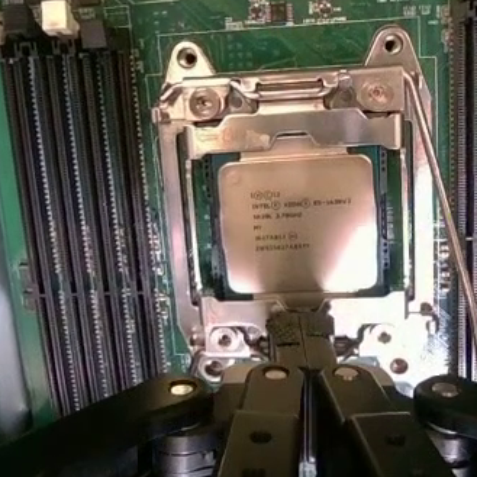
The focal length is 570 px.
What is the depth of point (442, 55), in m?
0.153
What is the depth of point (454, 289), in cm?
16.4
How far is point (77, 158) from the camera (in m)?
0.166
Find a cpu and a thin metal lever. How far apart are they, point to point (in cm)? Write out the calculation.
Cpu: at (297, 225), depth: about 15.7 cm
Thin metal lever: at (453, 234), depth: about 16.0 cm
Difference across the image: about 4.4 cm
Depth difference = 16.0 - 15.7 = 0.3 cm
Straight-line distance = sqrt(difference across the image^2 + depth difference^2) = sqrt(4.4^2 + 0.3^2) = 4.4 cm
